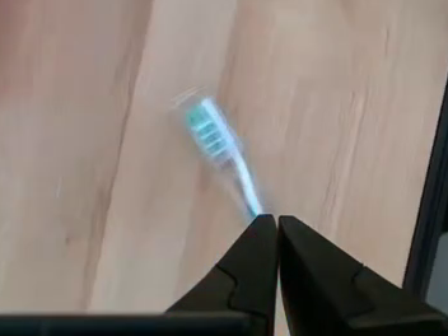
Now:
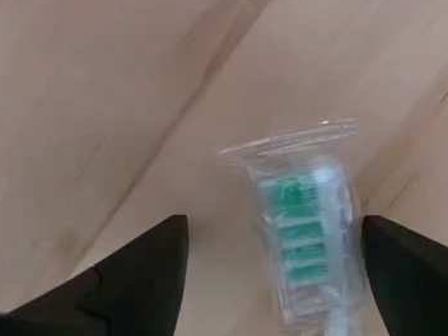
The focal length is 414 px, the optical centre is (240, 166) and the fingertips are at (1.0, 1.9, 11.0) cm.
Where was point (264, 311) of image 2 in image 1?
[203, 186]
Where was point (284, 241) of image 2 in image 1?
[201, 136]
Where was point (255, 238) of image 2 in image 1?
[184, 151]
